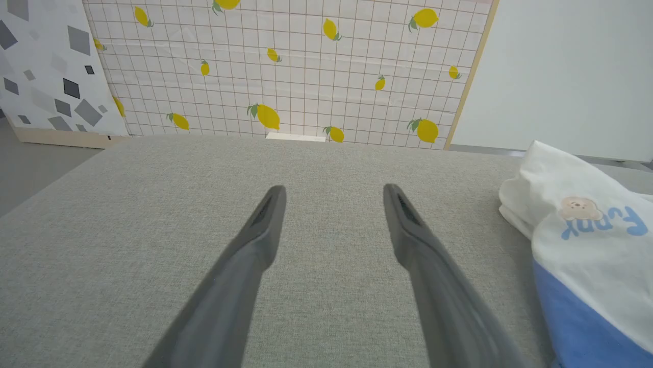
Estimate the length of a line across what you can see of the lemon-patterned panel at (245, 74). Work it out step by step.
Real size ~ 125.8 cm
Opposite edges: (106, 74), (473, 74)
Size in pixels = 473 - 106 = 367 px
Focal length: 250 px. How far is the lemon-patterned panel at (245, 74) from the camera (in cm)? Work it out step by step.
Depth = focal length * real size / size in pixels = 250 * 125.8 / 367 = 85.7 cm
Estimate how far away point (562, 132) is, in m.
1.06
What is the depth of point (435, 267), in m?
0.07
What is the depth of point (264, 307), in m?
0.18
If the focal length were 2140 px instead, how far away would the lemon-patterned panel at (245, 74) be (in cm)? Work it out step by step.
Depth = focal length * real size / size in pixels = 2140 * 125.8 / 367 = 733.5 cm
